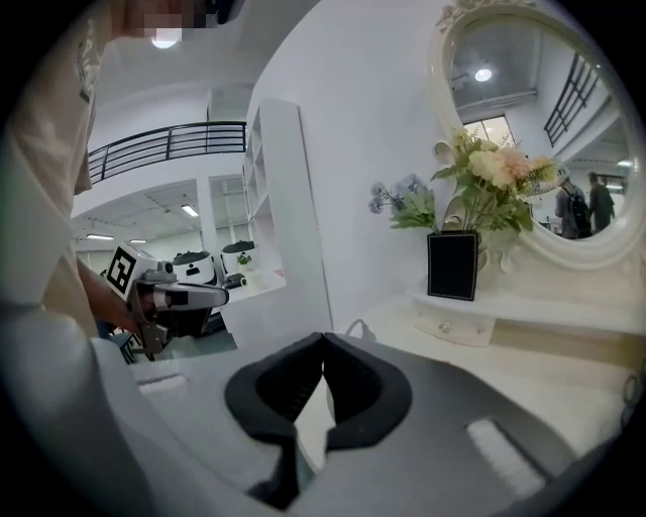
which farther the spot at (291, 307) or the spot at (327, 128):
The spot at (291, 307)
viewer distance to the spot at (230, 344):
139.4 cm
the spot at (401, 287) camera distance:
49.3 cm
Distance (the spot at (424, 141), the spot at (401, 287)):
46.0 cm
